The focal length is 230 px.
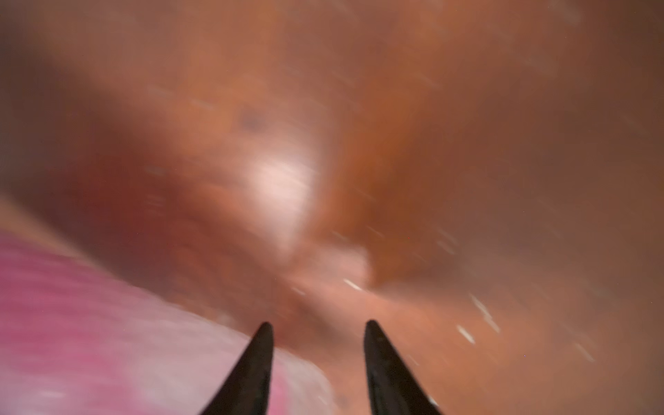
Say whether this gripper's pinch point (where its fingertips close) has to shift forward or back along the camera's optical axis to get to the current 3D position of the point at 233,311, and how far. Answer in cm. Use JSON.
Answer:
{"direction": "forward", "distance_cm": 3.1}

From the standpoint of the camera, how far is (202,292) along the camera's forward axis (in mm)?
124

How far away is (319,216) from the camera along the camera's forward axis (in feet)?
0.297

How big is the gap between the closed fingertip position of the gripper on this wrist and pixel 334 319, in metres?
0.022

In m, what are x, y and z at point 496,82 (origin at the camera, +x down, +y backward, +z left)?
(-0.031, -0.063, -0.048)

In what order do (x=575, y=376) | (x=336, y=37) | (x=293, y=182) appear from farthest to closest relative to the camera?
(x=575, y=376) > (x=293, y=182) > (x=336, y=37)

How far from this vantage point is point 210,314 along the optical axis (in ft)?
0.431

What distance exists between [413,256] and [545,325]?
63mm

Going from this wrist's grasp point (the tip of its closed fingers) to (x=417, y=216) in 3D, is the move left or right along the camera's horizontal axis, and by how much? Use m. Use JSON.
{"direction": "right", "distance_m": 0.035}

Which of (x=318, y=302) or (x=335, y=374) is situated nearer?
(x=318, y=302)

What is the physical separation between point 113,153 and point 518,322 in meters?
0.179

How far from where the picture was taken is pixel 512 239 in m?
0.082

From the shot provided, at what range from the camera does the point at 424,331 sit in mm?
109

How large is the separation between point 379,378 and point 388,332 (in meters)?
0.039

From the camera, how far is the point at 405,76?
0.065 meters

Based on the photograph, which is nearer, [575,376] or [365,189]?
[365,189]

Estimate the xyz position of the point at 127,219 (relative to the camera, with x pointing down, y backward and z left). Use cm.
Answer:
(0.7, -10.8, 9.0)

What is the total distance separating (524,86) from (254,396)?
11.1 centimetres

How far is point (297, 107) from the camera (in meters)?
0.074

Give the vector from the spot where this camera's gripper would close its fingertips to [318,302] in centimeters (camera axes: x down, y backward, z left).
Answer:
(-0.6, -1.8, 0.2)

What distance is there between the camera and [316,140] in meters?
0.078

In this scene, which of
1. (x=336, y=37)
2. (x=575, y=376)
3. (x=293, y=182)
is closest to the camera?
(x=336, y=37)

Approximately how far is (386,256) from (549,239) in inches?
2.16

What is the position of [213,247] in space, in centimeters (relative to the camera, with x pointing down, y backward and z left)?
(1.9, -10.7, 4.9)

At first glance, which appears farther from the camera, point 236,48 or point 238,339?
point 238,339

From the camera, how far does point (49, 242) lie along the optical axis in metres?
0.126

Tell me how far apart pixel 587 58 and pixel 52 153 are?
0.185 metres
